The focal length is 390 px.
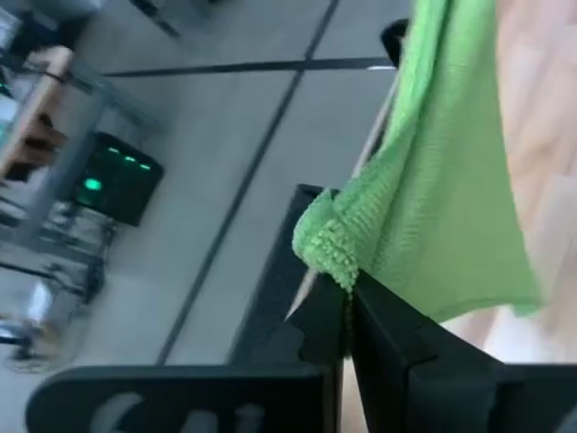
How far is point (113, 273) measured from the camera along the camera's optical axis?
9.133 ft

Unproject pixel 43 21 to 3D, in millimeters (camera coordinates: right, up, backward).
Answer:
(-2218, 1774, -3626)

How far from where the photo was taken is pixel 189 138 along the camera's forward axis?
2781 millimetres

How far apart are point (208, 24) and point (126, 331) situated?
2.474m

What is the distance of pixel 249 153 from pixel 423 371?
2279 millimetres

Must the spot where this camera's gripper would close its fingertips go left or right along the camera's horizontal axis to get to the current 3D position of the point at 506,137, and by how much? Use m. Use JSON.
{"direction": "right", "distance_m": 0.269}

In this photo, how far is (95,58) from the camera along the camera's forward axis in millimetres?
4693

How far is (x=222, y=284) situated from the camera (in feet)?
6.687

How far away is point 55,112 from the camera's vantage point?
2.934 meters

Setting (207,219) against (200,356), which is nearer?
(200,356)

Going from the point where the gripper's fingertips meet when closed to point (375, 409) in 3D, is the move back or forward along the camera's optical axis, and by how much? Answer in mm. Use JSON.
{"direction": "back", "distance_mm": 33}

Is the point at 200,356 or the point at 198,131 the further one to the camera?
the point at 198,131

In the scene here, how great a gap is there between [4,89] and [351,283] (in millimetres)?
3334

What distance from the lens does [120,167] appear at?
9.002 ft

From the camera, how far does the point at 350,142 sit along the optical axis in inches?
71.63

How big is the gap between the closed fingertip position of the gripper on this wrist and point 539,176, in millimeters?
450

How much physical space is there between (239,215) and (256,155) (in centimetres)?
36.6

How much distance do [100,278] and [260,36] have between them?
2.068 meters

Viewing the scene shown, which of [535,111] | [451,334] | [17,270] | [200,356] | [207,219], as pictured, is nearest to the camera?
[451,334]

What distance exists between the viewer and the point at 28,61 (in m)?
2.665

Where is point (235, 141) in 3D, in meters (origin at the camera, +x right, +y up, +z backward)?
(-0.327, 0.464, -2.431)

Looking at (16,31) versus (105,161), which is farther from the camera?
(16,31)

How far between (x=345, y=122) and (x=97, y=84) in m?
1.987

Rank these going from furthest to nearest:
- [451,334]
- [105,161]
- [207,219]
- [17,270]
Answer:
[17,270], [105,161], [207,219], [451,334]

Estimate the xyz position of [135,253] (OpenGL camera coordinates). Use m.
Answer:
(-1.043, -0.251, -2.700)

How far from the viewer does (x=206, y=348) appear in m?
1.949

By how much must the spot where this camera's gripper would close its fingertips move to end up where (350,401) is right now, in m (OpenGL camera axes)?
(0.065, -0.217, -0.385)
